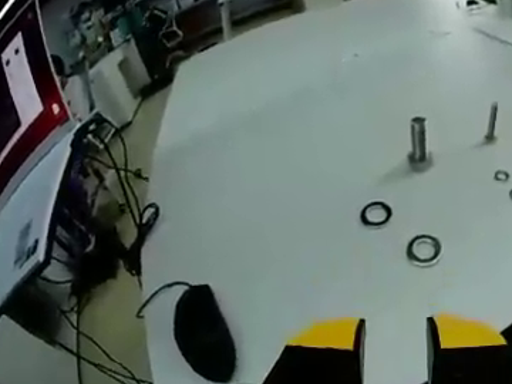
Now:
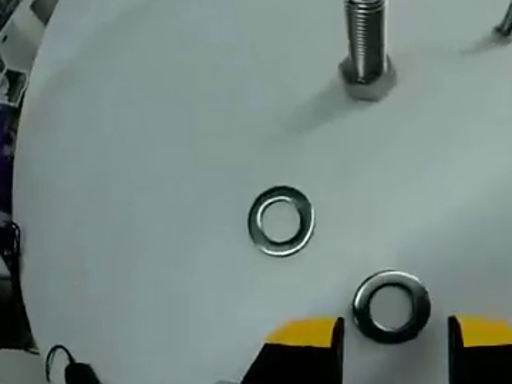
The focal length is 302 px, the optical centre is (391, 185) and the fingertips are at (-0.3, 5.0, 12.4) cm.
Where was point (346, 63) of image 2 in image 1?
[410, 153]
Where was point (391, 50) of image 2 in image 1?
[431, 149]
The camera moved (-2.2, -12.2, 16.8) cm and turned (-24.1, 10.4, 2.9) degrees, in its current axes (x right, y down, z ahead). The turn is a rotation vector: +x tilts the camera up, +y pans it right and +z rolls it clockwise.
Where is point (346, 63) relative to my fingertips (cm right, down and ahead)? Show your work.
Same point in image 1: (410, 153)
Lens distortion: too large to triangulate
Depth by eye ≈ 15.8 cm
Right of the camera ≈ -2.5 cm
Down from the camera ≈ -6.8 cm
Offset = (right, down, depth) - fingertips = (-2.5, -6.8, 15.8) - (-0.3, 5.0, 12.4) = (-2.2, -11.8, 3.4) cm
Is that point where the fingertips would close? no
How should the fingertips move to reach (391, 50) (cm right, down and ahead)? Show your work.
Same point in image 1: (431, 149)
Lens distortion: too large to triangulate
Depth by eye ≈ 18.0 cm
Right of the camera ≈ 0.0 cm
Down from the camera ≈ -8.7 cm
Offset = (right, down, depth) - fingertips = (0.0, -8.7, 18.0) - (-0.3, 5.0, 12.4) = (0.3, -13.7, 5.6) cm
Is that point where the fingertips would close? no
